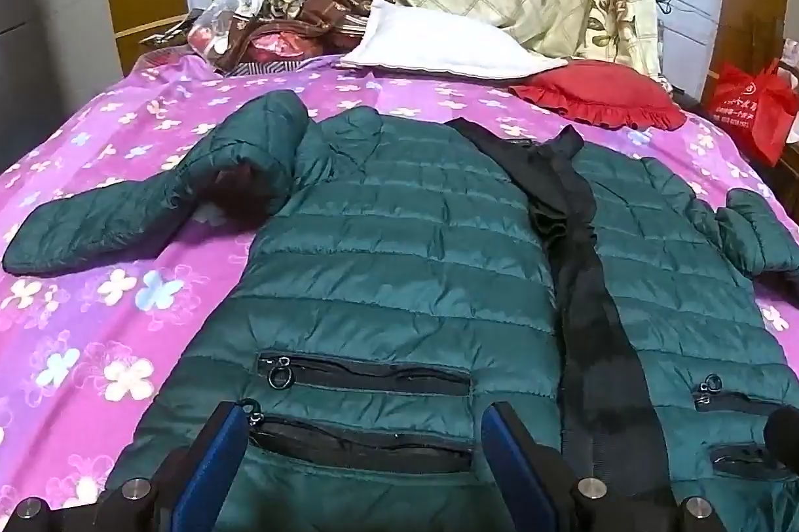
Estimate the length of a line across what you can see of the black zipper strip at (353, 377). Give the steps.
True size ≈ 11.1 cm
Opposite edges: (257, 368), (469, 388)
Size in pixels = √((469 − 257)² + (388 − 368)²) = 213 px
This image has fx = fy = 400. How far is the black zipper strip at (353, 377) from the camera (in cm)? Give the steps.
Depth = focal length × true size / size in pixels = 400 × 11.1 / 213 = 20.8 cm
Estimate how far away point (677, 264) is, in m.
0.276
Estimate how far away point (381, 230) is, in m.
0.287
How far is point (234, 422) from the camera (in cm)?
10.4
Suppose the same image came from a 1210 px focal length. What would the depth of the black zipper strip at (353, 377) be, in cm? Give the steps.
Depth = focal length × true size / size in pixels = 1210 × 11.1 / 213 = 63.1 cm
